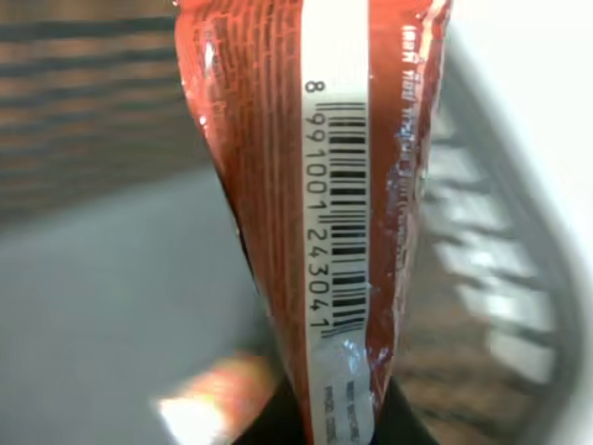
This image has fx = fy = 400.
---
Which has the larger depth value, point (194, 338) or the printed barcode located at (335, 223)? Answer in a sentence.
Of point (194, 338) and the printed barcode located at (335, 223), the camera is farther from point (194, 338).

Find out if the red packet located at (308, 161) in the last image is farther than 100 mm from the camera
no

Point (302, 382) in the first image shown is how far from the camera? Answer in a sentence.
Point (302, 382) in the first image shown has a depth from the camera of 65 mm.

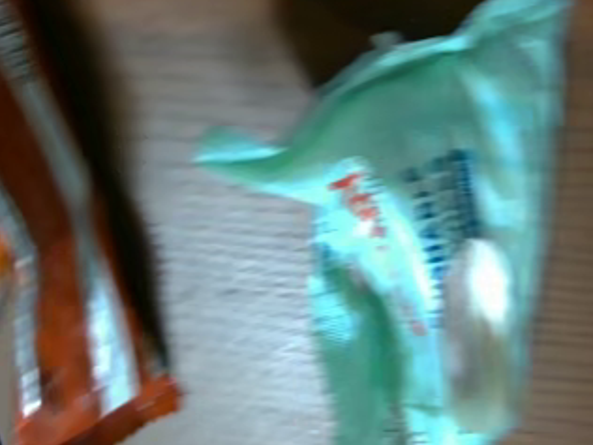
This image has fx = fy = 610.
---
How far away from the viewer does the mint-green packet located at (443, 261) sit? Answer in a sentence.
In camera coordinates, the mint-green packet located at (443, 261) has a depth of 116 mm.

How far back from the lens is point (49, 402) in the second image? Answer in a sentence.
Judging by eye, point (49, 402) in the second image is 157 mm from the camera.

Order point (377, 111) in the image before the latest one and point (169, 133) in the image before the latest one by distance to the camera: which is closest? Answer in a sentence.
Comparing how far point (377, 111) in the image before the latest one and point (169, 133) in the image before the latest one are from the camera, the nearer is point (377, 111) in the image before the latest one.

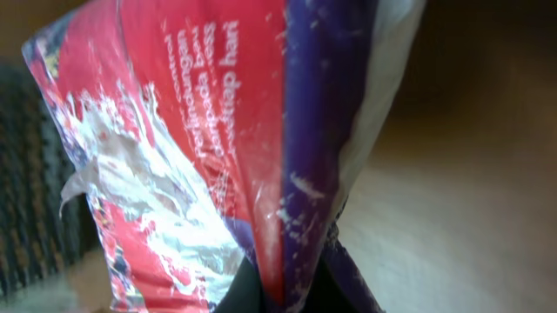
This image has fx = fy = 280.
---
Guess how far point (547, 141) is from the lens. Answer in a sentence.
The estimated depth of point (547, 141) from the camera is 135 mm.

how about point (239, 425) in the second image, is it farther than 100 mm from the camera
yes

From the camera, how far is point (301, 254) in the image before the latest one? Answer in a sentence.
In camera coordinates, point (301, 254) in the image before the latest one has a depth of 170 mm.

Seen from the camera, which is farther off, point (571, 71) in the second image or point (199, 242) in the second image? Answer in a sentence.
Of point (571, 71) in the second image and point (199, 242) in the second image, the camera is farther from point (199, 242) in the second image.

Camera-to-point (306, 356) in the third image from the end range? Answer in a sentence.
Point (306, 356) in the third image from the end appears at a camera distance of 64 mm.

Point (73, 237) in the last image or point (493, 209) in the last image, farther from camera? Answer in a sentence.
Of point (73, 237) in the last image and point (493, 209) in the last image, the more distant from the viewpoint is point (73, 237) in the last image.

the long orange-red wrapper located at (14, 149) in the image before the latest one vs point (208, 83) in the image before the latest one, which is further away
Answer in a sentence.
For the long orange-red wrapper located at (14, 149) in the image before the latest one versus point (208, 83) in the image before the latest one, the deeper object is point (208, 83) in the image before the latest one.

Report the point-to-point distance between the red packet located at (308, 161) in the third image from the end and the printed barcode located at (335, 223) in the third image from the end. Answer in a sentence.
The actual distance between the red packet located at (308, 161) in the third image from the end and the printed barcode located at (335, 223) in the third image from the end is close to 10 mm.

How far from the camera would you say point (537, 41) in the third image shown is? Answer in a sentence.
The distance between the camera and point (537, 41) in the third image shown comes out to 134 mm.

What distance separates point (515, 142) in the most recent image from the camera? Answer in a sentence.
From the lens, point (515, 142) in the most recent image is about 142 mm away.

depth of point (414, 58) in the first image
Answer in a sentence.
From where the picture was taken, point (414, 58) in the first image is about 61 mm away.

